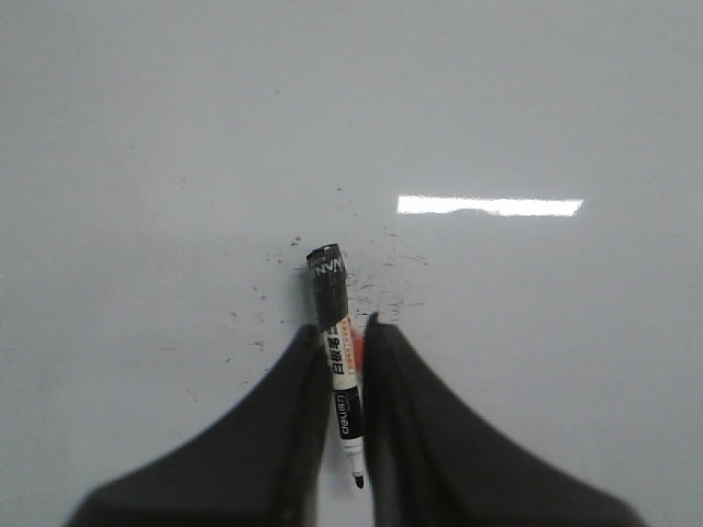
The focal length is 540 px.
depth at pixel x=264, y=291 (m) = 0.328
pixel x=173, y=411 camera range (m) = 0.330
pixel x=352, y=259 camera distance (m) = 0.326
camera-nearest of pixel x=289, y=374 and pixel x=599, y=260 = pixel x=289, y=374
